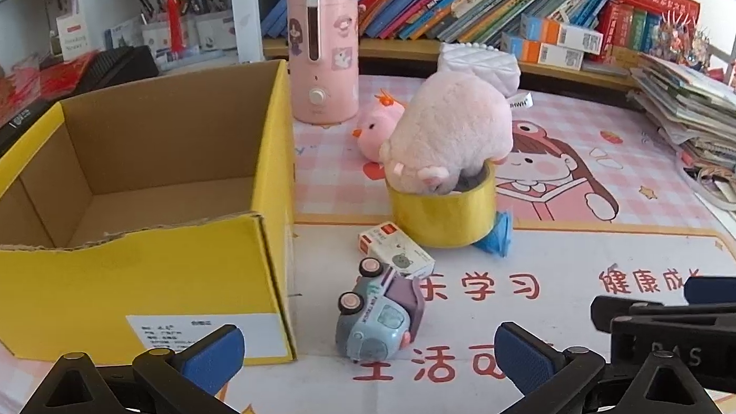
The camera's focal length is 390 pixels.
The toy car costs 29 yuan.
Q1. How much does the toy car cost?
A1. The toy car costs 29 yuan.

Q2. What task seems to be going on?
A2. The gripper seems to be about to pick up items from the table, perhaps to put them in the open box.

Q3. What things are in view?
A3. There is an open yellow cardboard box, a toy car, a small white box, plush toys, a yellow roll, a pink bottle-like container, books and a stack of papers on a decorated table.

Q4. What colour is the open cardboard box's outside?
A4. The outside of the box is yellow.

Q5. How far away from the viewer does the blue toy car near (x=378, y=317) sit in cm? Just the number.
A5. 21

